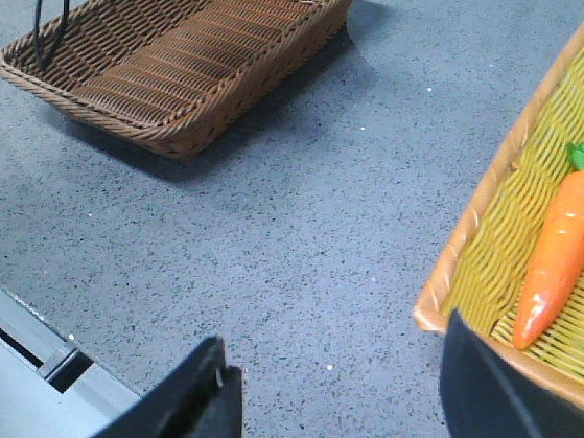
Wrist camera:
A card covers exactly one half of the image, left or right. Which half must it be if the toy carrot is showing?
left
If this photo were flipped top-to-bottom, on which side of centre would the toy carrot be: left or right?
right
